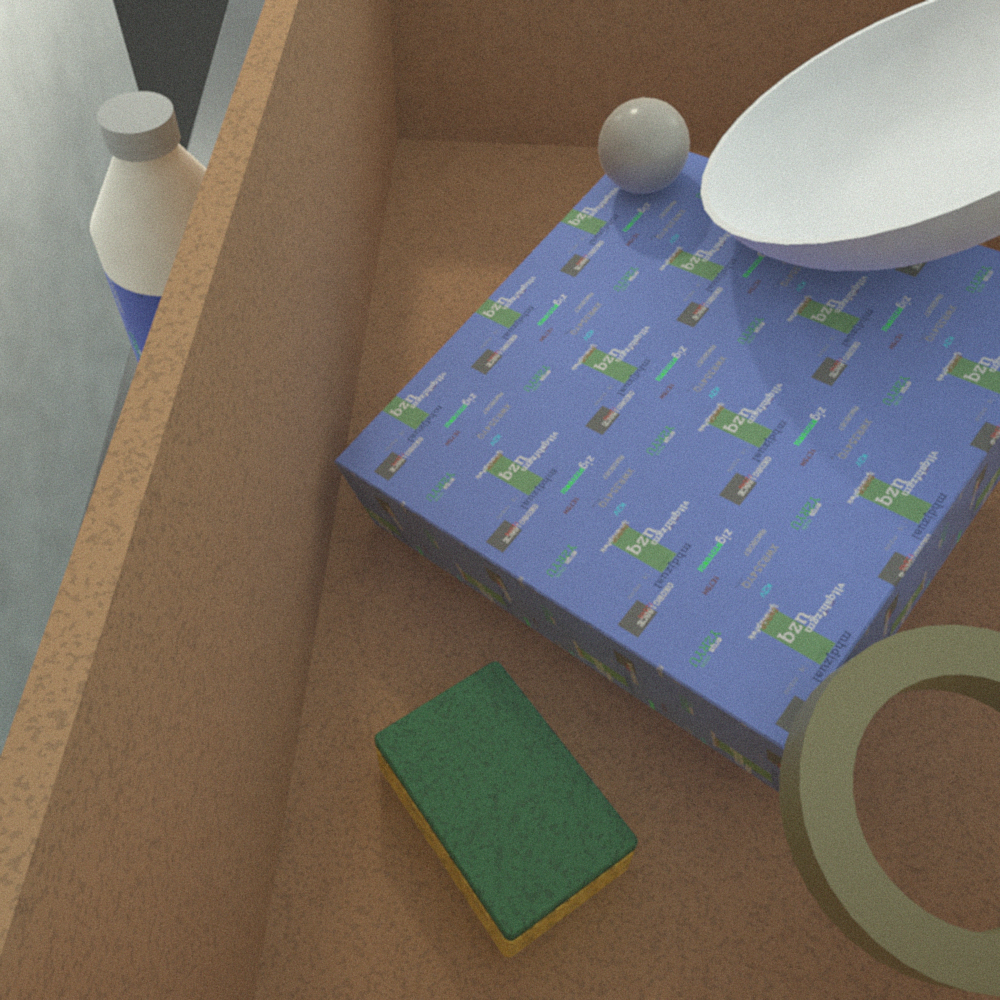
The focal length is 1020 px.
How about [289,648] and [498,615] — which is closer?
[289,648]

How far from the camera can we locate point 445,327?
580mm

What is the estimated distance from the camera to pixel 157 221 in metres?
0.426

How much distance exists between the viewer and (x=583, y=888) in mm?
369

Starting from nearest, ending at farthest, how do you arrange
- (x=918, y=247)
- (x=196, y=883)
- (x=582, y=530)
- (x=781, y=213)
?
(x=196, y=883) < (x=918, y=247) < (x=582, y=530) < (x=781, y=213)

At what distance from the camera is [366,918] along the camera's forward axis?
386mm

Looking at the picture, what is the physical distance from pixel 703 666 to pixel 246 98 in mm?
246

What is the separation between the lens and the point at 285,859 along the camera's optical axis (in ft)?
1.306

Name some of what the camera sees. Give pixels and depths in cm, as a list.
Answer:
- ball [643, 145]: 46.0 cm

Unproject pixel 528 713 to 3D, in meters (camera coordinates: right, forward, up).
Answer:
(0.011, 0.405, -0.085)

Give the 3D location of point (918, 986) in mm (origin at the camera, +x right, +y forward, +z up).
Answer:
(154, 375, -180)

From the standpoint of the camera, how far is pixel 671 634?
0.368m

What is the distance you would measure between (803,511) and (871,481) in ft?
0.091

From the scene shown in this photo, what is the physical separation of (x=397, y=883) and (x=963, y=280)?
334 mm

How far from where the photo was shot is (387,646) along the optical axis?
1.495 feet

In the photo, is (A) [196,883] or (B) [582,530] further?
(B) [582,530]

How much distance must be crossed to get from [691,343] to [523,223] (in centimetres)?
23.6

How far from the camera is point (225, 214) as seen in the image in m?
0.295
